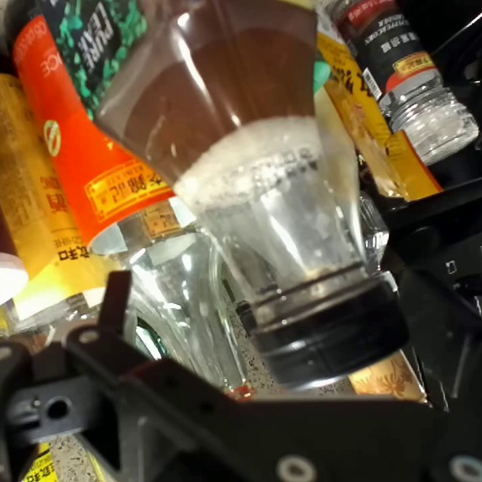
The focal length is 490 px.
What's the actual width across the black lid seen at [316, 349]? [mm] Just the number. 17
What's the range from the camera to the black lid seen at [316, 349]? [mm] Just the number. 121
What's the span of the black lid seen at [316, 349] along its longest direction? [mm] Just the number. 38
